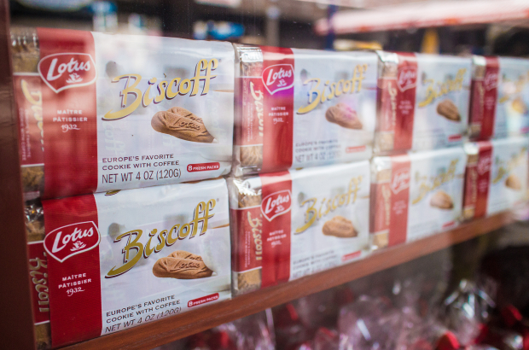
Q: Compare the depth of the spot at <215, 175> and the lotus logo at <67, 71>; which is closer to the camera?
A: The lotus logo at <67, 71>
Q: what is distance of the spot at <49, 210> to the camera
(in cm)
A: Roughly 31.3 centimeters
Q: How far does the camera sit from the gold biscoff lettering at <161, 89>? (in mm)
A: Roughly 339 millimeters
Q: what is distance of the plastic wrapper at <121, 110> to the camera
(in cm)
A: Roughly 32.7 centimeters
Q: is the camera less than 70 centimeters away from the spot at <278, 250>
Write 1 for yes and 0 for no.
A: 1
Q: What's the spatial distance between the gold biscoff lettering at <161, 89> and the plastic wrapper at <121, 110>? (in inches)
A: Roughly 1.1 inches
